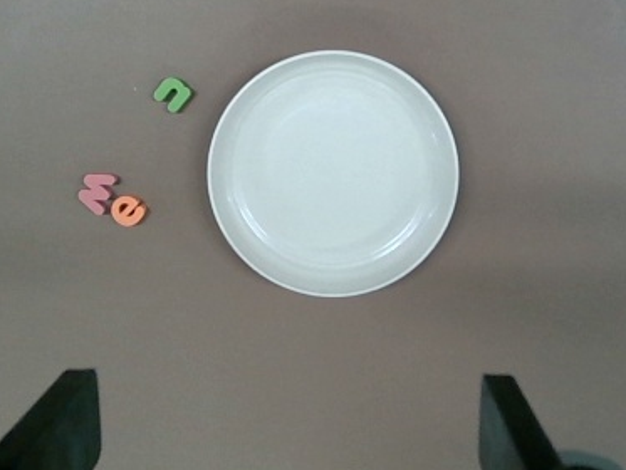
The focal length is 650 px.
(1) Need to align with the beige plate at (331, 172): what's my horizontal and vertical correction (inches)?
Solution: 0.3 in to the right / 0.0 in up.
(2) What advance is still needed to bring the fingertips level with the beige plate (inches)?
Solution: 14.6 in.
